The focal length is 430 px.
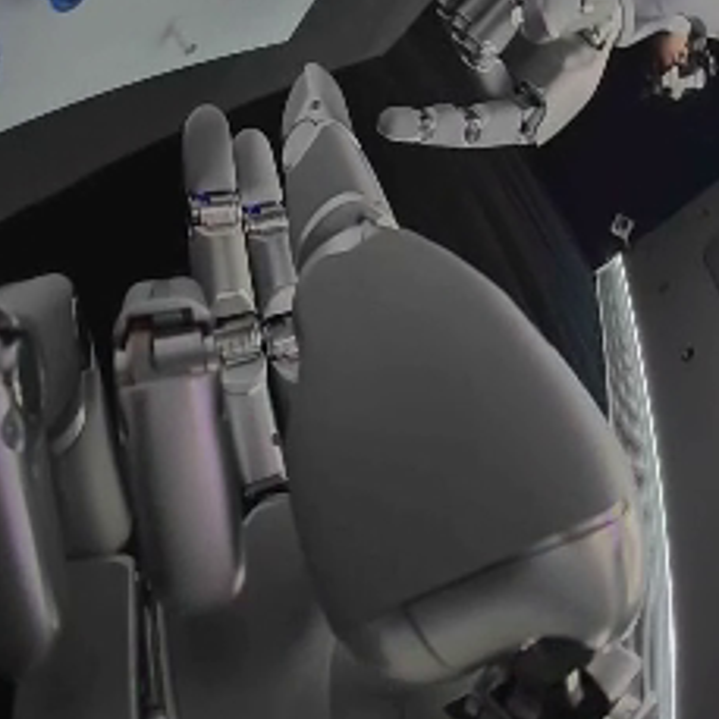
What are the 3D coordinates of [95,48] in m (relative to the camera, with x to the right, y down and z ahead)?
(-0.136, -0.118, 0.162)

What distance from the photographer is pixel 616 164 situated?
2456 millimetres

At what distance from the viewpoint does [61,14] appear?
12.6 centimetres

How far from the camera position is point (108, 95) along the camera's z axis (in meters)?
0.210

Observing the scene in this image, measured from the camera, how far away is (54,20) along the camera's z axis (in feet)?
0.415

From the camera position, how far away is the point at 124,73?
19.7 centimetres

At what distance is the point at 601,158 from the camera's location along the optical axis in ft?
8.035

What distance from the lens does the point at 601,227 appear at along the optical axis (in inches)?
104.77

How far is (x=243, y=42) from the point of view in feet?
0.914

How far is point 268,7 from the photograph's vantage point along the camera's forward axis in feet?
0.863

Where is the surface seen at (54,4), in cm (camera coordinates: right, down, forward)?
(-10.9, -9.2, 10.1)
